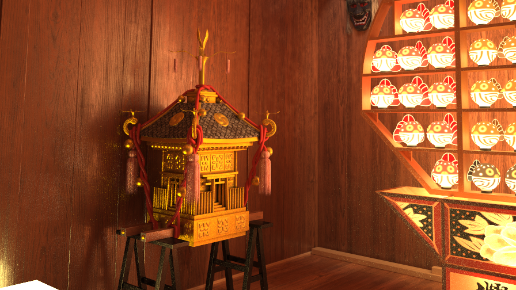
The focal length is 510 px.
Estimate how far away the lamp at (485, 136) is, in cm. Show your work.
Opposite edges: (471, 134), (503, 134)
Actual span ≈ 17.3 cm
Apparent span = 503 − 471 = 32 px
Distance = focal length × actual span / apparent span = 510 × 17.3 / 32 = 275.7 cm
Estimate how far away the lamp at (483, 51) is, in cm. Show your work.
Opposite edges: (468, 52), (497, 52)
Actual span ≈ 15.2 cm
Apparent span = 497 − 468 = 29 px
Distance = focal length × actual span / apparent span = 510 × 15.2 / 29 = 267.3 cm
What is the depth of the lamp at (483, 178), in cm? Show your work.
Opposite edges: (471, 164), (496, 186)
Actual span ≈ 17.4 cm
Apparent span = √((496 − 471)² + (186 − 164)²) = 33 px
Distance = focal length × actual span / apparent span = 510 × 17.4 / 33 = 268.9 cm
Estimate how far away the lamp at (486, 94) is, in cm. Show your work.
Opposite edges: (470, 93), (502, 93)
Actual span ≈ 16.9 cm
Apparent span = 502 − 470 = 32 px
Distance = focal length × actual span / apparent span = 510 × 16.9 / 32 = 269.3 cm
